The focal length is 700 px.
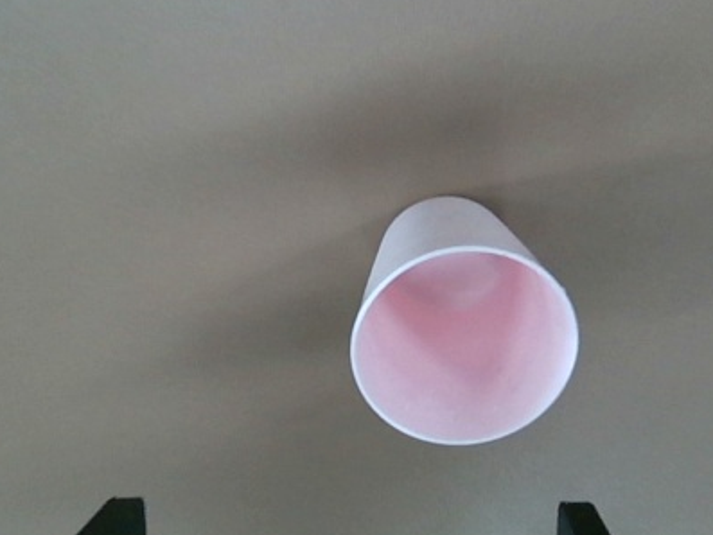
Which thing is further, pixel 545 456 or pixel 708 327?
pixel 545 456

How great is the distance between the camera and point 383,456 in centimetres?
34.7

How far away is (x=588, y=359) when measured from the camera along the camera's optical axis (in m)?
0.323

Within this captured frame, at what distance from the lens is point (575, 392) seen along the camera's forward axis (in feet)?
1.084

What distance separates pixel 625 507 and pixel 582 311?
121 mm

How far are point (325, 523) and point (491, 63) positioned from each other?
0.243 meters

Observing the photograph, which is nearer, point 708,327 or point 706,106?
point 706,106

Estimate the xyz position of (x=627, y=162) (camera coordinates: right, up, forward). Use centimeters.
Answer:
(11.4, 4.4, 28.5)

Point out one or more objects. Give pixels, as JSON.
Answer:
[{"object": "cup", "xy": [466, 343]}]

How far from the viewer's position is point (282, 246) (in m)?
0.304

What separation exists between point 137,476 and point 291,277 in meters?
0.136

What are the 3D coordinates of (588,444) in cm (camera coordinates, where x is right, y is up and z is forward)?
(11.6, -8.8, 34.2)

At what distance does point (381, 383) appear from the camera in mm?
247

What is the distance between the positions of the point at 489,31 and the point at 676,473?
0.794 feet

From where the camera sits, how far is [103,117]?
0.929 feet

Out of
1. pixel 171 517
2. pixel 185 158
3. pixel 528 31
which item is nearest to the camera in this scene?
pixel 528 31

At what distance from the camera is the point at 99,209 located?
0.299m

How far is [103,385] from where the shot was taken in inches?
13.13
